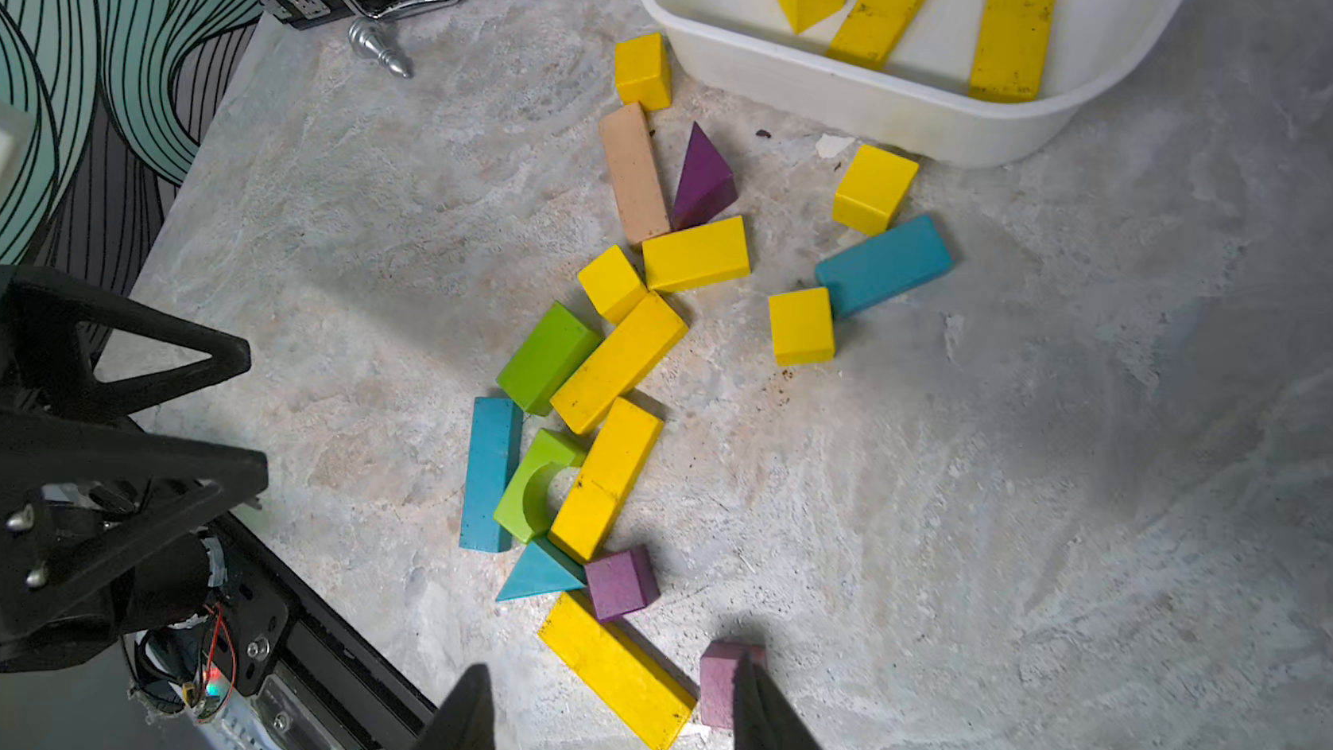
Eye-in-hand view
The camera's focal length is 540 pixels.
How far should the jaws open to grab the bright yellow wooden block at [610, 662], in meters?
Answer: 0.033 m
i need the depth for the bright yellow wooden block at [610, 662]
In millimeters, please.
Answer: 292 mm
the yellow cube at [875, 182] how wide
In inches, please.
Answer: 1.2 in
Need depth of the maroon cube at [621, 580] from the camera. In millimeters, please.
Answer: 285 mm
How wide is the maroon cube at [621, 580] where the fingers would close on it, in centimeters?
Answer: 3.6 cm
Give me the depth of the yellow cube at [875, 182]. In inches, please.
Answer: 10.9 in
